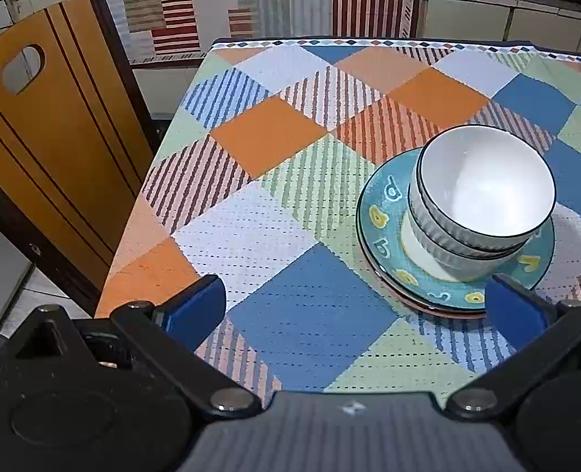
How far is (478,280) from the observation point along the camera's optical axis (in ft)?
1.170

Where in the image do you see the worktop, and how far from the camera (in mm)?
(268, 138), 544 mm

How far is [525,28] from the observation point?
1213 millimetres

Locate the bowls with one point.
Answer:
(479, 205)

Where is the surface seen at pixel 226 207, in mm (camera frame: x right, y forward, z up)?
(-74, 478, 32)

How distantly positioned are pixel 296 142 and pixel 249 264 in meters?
0.190

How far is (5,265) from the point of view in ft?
4.487

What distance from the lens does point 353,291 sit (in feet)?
1.309

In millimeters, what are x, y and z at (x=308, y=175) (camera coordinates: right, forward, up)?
(21, 497, 73)

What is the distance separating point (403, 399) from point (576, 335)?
4.4 centimetres

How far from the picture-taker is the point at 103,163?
2.243ft

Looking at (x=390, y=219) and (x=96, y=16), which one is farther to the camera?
(x=96, y=16)

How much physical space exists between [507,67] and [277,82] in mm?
403

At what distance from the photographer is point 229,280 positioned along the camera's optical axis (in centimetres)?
42.0

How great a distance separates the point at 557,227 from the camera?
0.410m

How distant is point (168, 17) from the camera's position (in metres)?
1.368

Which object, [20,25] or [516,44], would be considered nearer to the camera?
[20,25]

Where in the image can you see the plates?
[385,222]

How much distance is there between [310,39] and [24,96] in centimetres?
51.0

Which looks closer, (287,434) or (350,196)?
(287,434)
